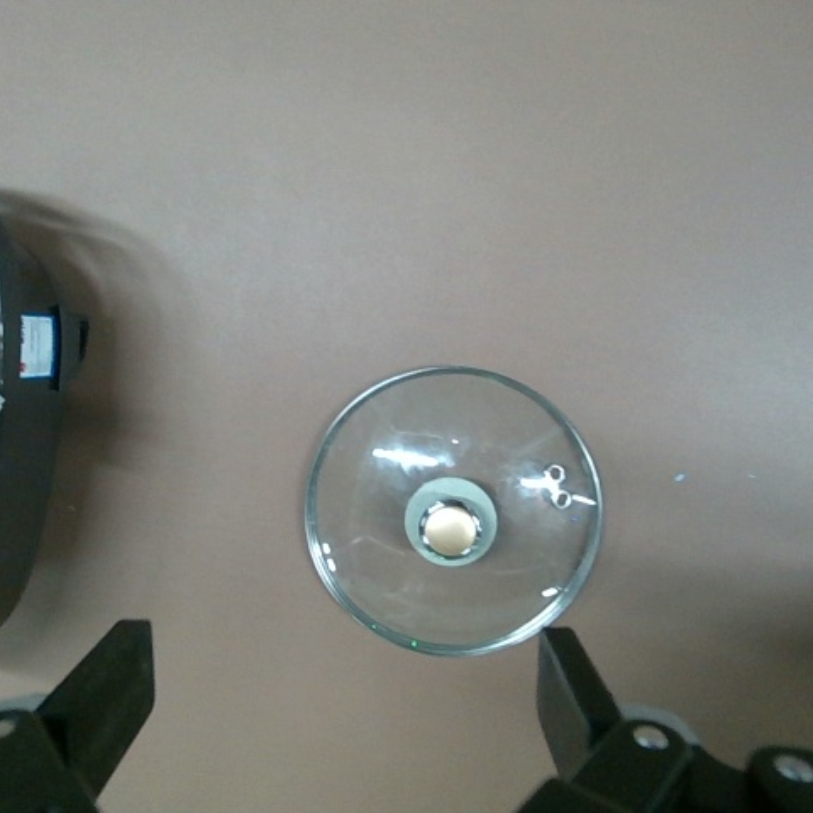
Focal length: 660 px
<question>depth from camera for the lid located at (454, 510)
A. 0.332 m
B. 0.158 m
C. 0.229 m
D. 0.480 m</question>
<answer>D.</answer>
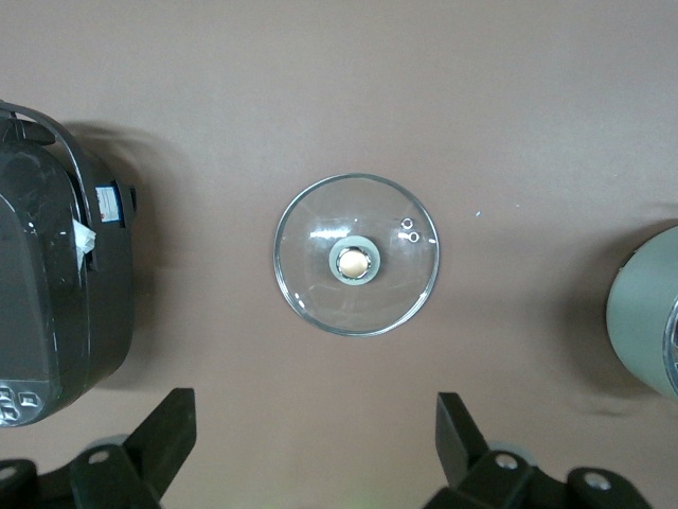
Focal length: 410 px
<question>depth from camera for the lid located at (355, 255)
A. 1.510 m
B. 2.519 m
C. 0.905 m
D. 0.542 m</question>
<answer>D.</answer>
